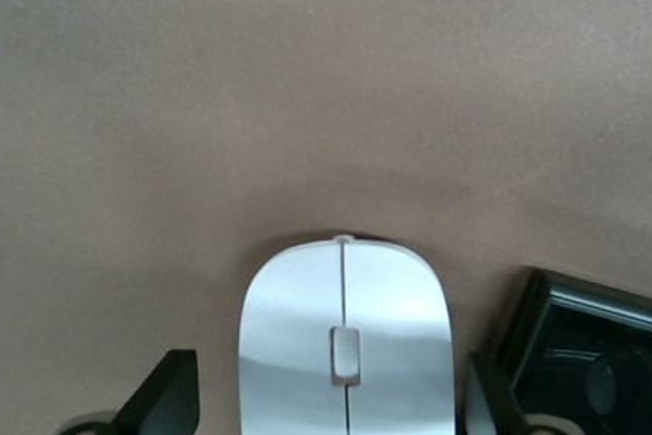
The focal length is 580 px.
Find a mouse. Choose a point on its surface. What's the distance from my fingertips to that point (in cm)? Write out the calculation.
Where the fingertips would meet: at (331, 400), depth: about 16.4 cm
Mouse: at (349, 407), depth: about 15.0 cm
Forward = object depth - fingertip depth = 15.0 - 16.4 = -1.4 cm
Right of the fingertips: about 0.5 cm
Down from the fingertips: about -0.4 cm
Straight-line distance = sqrt(forward^2 + right^2 + down^2) = sqrt((-1.4)^2 + 0.5^2 + (-0.4)^2) = 1.5 cm
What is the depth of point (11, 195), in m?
0.150
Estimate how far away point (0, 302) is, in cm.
15.7
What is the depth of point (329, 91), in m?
0.146
